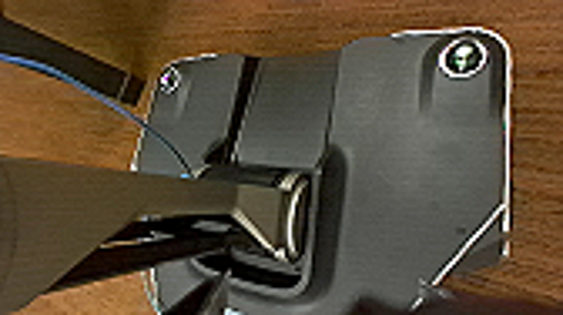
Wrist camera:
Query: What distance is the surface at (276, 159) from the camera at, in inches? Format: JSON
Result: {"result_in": 20.7}
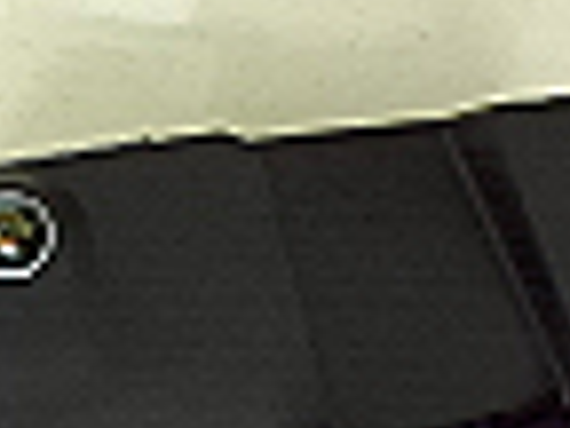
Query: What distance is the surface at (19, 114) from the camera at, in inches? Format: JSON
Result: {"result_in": 29.3}
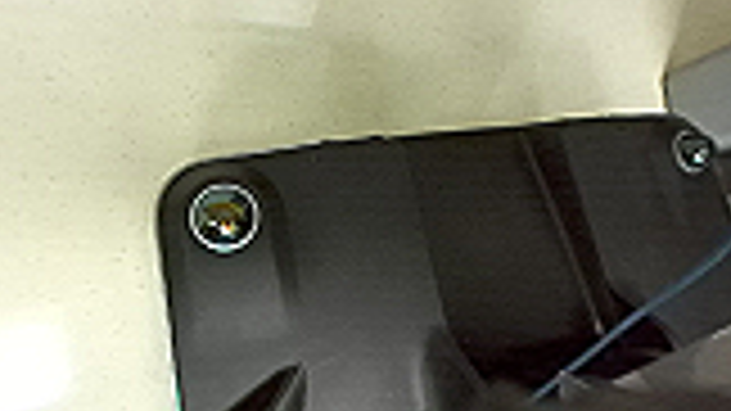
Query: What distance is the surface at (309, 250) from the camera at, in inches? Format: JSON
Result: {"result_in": 13.6}
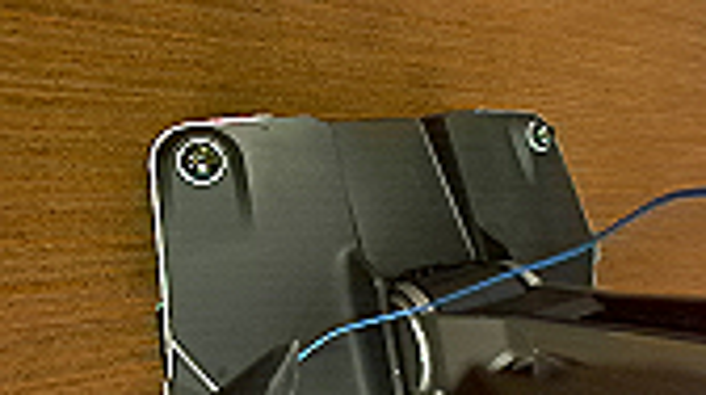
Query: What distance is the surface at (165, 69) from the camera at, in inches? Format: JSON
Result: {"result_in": 26.7}
